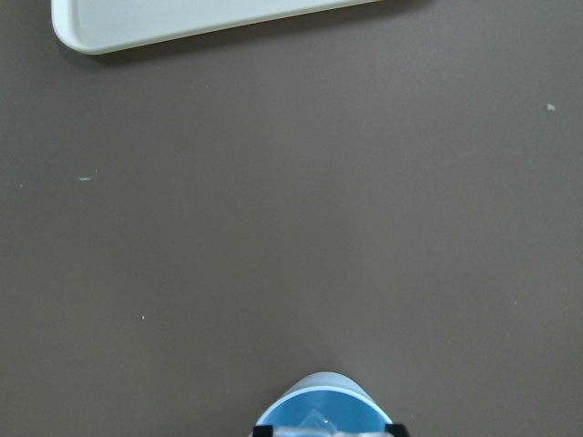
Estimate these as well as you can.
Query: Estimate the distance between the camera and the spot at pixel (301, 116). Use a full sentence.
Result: The spot at pixel (301, 116) appears at a camera distance of 304 millimeters.
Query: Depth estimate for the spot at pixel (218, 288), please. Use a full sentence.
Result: The distance from the camera to the spot at pixel (218, 288) comes out to 292 millimeters.
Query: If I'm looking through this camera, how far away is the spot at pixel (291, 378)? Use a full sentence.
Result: From where the picture was taken, the spot at pixel (291, 378) is about 278 millimeters away.
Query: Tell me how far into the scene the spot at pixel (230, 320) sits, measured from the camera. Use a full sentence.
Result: The distance between the lens and the spot at pixel (230, 320) is 287 millimeters.
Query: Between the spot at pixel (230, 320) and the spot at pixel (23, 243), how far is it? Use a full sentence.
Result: Going straight from the spot at pixel (23, 243) to the spot at pixel (230, 320) covers 166 millimeters.
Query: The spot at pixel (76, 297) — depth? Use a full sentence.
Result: In this image, the depth of the spot at pixel (76, 297) is roughly 301 millimeters.
